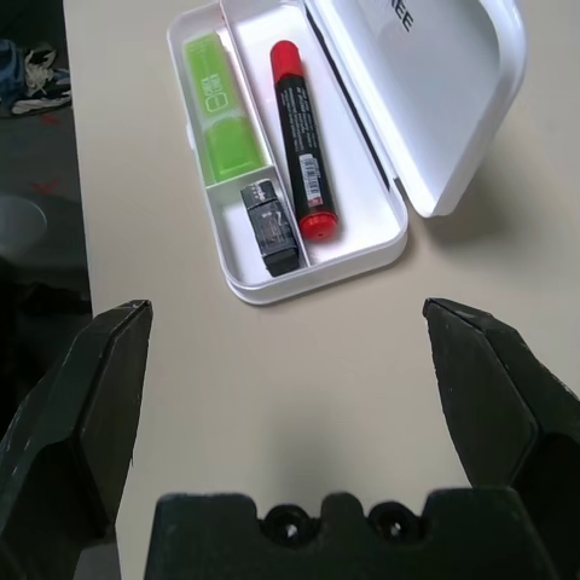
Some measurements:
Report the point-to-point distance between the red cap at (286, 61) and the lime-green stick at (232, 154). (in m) 0.063
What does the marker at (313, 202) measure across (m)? 0.017
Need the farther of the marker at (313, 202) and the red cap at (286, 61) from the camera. red cap
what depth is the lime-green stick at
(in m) 0.244
